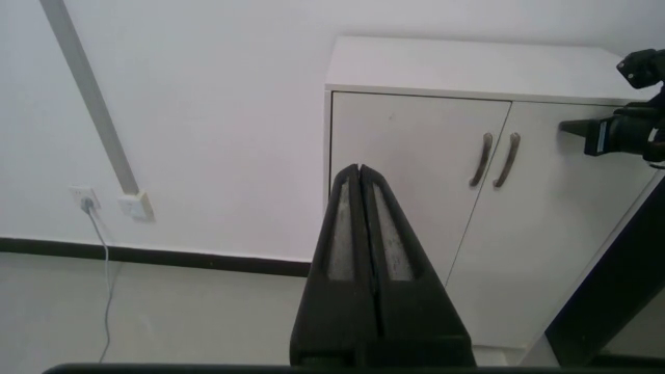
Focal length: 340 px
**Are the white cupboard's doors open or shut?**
Both doors are shut.

**Could you tell me how far apart the surface at (312, 74) and the cabinet located at (468, 73) really are? Use a full sentence.**
The Euclidean distance from the surface at (312, 74) to the cabinet located at (468, 73) measures 36.7 centimetres.

**Is the surface at (312, 74) more in the foreground than the surface at (162, 330)?**
Yes.

**Which lies at the greater depth: the surface at (195, 211) or the surface at (325, 50)? Use a full sentence.**
Comparing how far the surface at (195, 211) and the surface at (325, 50) are from the camera, the farther is the surface at (195, 211).

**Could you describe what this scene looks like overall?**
A black gripper points into a plain room with pale walls, a light floor and a dark baseboard. A white piece of furniture stands against the wall, with part of a black mechanical device in front of it at the right. On the left, a cable hangs from a wall outlet below a grey strip.

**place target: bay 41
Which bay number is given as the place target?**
The place target is bay 41.

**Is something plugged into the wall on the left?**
Yes, a cable is plugged into an outlet there.

**Depth to the cabinet located at (468, 73), please. Use a full sentence.**
Looking through the camera, the cabinet located at (468, 73) is about 54.9 centimetres away.

